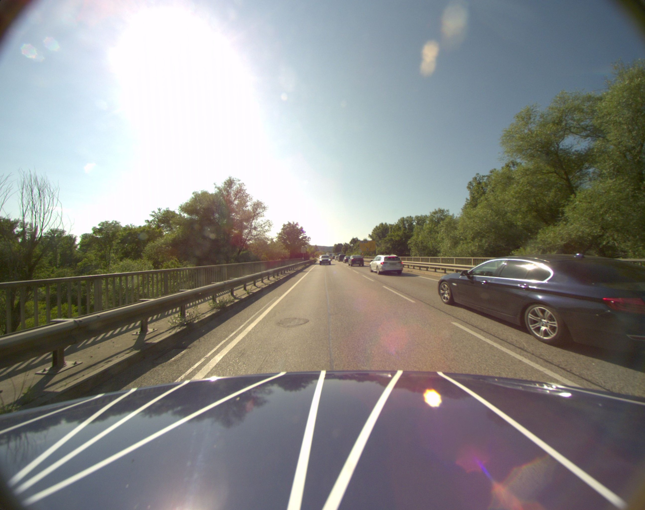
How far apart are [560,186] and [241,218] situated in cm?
3358

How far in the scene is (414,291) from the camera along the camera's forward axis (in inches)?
401

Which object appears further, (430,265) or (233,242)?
(233,242)

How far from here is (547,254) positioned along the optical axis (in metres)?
14.1

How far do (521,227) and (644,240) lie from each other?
632 cm

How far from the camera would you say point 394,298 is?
336 inches

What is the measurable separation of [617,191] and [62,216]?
33886mm

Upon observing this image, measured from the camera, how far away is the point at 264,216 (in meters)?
35.7

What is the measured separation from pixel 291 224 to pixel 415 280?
42490mm

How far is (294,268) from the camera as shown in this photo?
24150 mm

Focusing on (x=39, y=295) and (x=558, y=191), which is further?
(x=558, y=191)

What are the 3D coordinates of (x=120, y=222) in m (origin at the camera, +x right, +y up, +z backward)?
(-54.55, 9.53, -60.73)

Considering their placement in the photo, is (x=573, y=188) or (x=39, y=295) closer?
(x=39, y=295)

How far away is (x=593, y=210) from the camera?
12591 millimetres

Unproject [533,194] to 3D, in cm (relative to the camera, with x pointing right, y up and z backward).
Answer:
(1675, 499, -1807)

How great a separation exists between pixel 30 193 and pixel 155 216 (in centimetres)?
7720

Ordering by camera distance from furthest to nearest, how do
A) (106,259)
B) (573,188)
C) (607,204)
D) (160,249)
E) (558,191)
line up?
(106,259) → (160,249) → (573,188) → (558,191) → (607,204)

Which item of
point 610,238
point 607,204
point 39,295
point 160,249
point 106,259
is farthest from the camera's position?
point 106,259

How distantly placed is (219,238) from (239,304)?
90.2ft

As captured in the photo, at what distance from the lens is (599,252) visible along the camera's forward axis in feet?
52.7

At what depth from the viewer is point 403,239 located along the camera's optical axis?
49023mm

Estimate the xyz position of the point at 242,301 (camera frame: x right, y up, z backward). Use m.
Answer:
(-2.84, -1.55, -7.91)

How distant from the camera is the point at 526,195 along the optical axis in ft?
65.3
